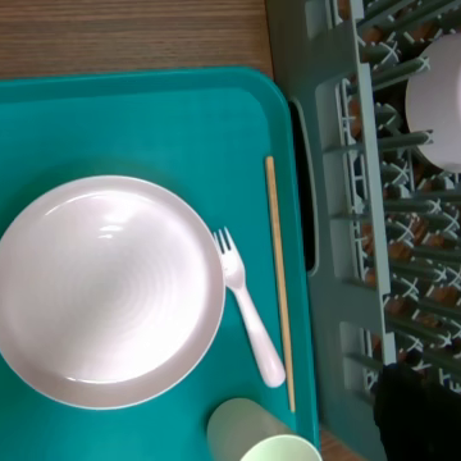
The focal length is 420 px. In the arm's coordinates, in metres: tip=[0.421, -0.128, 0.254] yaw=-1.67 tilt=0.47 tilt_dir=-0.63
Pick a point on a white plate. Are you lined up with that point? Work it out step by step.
White plate: at (108, 290)
Going straight down, the gripper lands at: (101, 256)
Error right in the picture ≈ 0.006 m
Error up in the picture ≈ -0.029 m
Picture right, in the arm's axes = (cos(yaw), sin(yaw)) = (cos(-1.67), sin(-1.67)) = (-0.099, -0.995)
Picture up, in the arm's axes = (-sin(yaw), cos(yaw)) = (0.995, -0.099)
Move = error right × picture right + error up × picture up = 0.006 × (-0.099, -0.995) + (-0.029) × (0.995, -0.099) = (-0.029, -0.003) m
Goal = tip + move = (0.421, -0.128) + (-0.029, -0.003) = (0.392, -0.131) m
Distance to move = √((-0.029)² + (-0.003)²) = 0.029 m
Lined up (within 0.02 m)? 0.029 ≥ 0.02, so no
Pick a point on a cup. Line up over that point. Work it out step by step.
Cup: at (247, 436)
Going straight down, the gripper lands at: (101, 256)
Error right in the picture ≈ 0.102 m
Error up in the picture ≈ -0.130 m
Picture right, in the arm's axes = (cos(yaw), sin(yaw)) = (cos(-1.67), sin(-1.67)) = (-0.099, -0.995)
Picture up, in the arm's axes = (-sin(yaw), cos(yaw)) = (0.995, -0.099)
Move = error right × picture right + error up × picture up = 0.102 × (-0.099, -0.995) + (-0.130) × (0.995, -0.099) = (-0.139, -0.089) m
Goal = tip + move = (0.421, -0.128) + (-0.139, -0.089) = (0.282, -0.217) m
Distance to move = √((-0.139)² + (-0.089)²) = 0.165 m
Lined up already (within 0.02 m)? 0.165 ≥ 0.02, so no
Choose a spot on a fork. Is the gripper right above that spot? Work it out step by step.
Fork: at (268, 359)
Going straight down, the gripper lands at: (101, 256)
Error right in the picture ≈ 0.147 m
Error up in the picture ≈ -0.096 m
Picture right, in the arm's axes = (cos(yaw), sin(yaw)) = (cos(-1.67), sin(-1.67)) = (-0.099, -0.995)
Picture up, in the arm's axes = (-sin(yaw), cos(yaw)) = (0.995, -0.099)
Move = error right × picture right + error up × picture up = 0.147 × (-0.099, -0.995) + (-0.096) × (0.995, -0.099) = (-0.110, -0.137) m
Goal = tip + move = (0.421, -0.128) + (-0.110, -0.137) = (0.311, -0.265) m
Distance to move = √((-0.110)² + (-0.137)²) = 0.176 m
Lined up (within 0.02 m)? 0.176 ≥ 0.02, so no
